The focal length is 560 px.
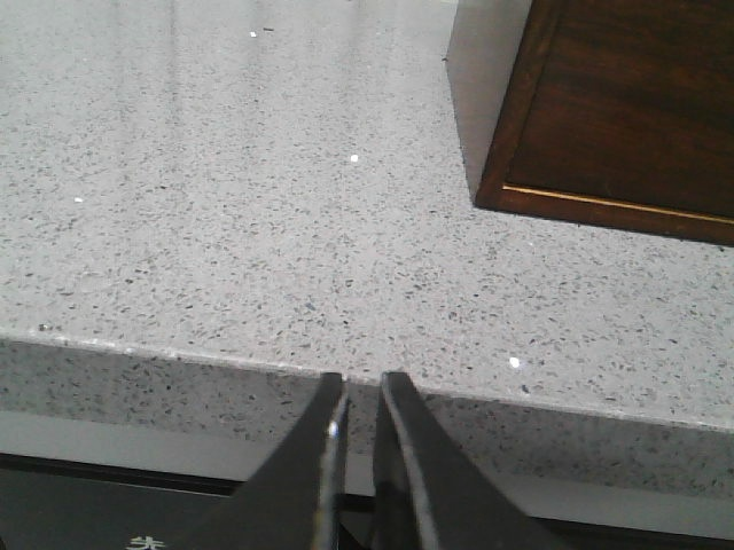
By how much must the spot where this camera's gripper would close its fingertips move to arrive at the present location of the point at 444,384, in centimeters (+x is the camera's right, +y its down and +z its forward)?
(2.5, 1.0, 6.6)

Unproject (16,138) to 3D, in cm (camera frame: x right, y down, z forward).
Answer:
(-17.0, -5.5, 27.6)

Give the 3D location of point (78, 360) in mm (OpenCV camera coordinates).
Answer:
(-91, 34, 180)

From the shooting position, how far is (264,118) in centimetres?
33.3

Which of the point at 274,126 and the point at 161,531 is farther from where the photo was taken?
the point at 274,126

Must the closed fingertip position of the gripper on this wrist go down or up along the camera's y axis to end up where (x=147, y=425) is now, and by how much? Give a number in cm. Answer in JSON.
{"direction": "down", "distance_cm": 2.6}

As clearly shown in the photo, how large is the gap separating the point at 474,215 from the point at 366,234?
2.29 inches

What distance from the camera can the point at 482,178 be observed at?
0.27 m

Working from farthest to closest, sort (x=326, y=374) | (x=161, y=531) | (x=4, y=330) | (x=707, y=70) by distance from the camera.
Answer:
1. (x=707, y=70)
2. (x=161, y=531)
3. (x=4, y=330)
4. (x=326, y=374)

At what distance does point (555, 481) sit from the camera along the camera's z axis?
19.7cm

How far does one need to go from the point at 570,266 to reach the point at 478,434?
0.10 metres

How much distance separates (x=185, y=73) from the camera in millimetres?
375

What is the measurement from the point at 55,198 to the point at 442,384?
0.579 feet

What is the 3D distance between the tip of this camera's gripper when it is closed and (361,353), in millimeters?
72

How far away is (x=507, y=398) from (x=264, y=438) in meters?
0.08

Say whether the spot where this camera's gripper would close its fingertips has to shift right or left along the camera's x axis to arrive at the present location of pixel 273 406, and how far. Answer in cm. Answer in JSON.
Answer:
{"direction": "left", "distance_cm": 3.1}

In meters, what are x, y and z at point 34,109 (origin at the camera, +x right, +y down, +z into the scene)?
(-0.177, -0.076, 0.303)

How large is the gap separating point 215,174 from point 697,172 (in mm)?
224

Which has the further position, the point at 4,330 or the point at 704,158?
the point at 704,158

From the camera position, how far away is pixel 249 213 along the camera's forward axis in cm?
24.8

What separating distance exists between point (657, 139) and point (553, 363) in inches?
4.81

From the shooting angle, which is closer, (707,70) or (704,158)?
(707,70)

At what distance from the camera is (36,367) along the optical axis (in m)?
0.18

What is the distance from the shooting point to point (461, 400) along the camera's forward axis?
181mm

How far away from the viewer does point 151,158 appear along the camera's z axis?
0.28m

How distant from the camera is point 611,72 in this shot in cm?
23.7

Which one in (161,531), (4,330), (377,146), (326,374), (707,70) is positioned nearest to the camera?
(326,374)
